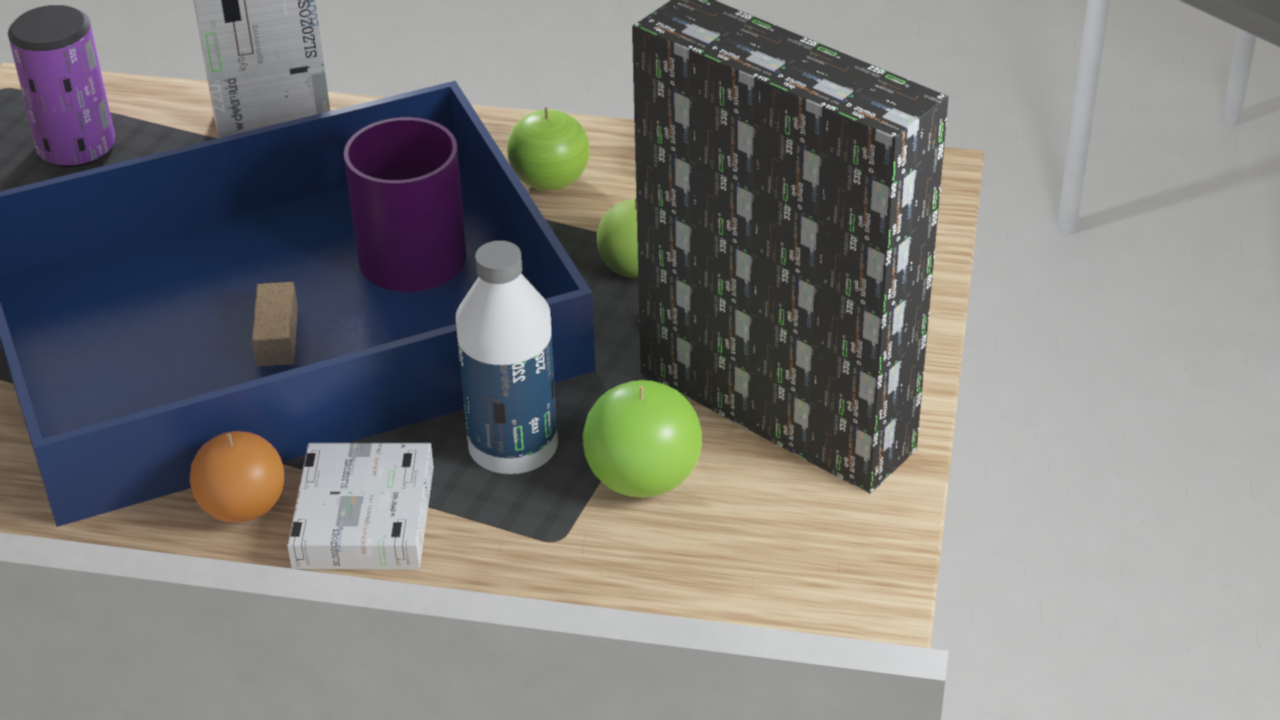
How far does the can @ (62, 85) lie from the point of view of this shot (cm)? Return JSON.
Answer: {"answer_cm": 174}
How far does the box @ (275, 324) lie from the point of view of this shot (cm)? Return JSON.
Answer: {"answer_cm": 159}
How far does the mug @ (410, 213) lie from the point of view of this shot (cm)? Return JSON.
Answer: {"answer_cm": 161}
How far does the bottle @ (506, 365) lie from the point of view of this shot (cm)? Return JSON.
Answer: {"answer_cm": 144}
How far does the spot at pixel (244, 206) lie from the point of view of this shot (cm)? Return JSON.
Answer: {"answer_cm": 174}
